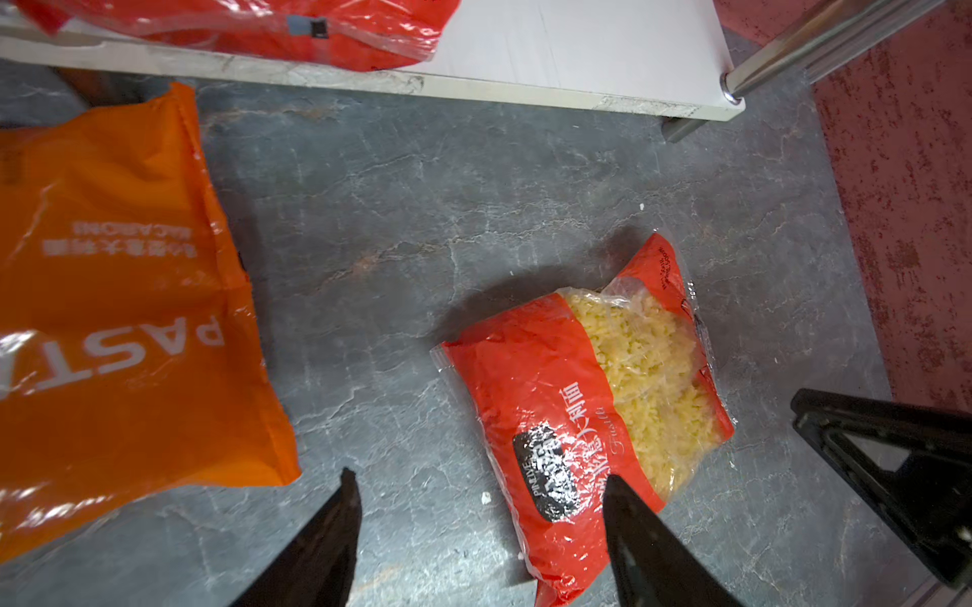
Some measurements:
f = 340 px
For alignment with the red short-pasta bag at (585,374), the direction of travel is right.
The TCP must translate sideways to align with the orange bag at (139,407), by 0.129 m to the left.
Along the gripper's pointing direction, the red short-pasta bag at (585,374) lies ahead of the fingertips by 0.108 m.
To be level with the orange bag at (139,407), the gripper must still advance 0.040 m.
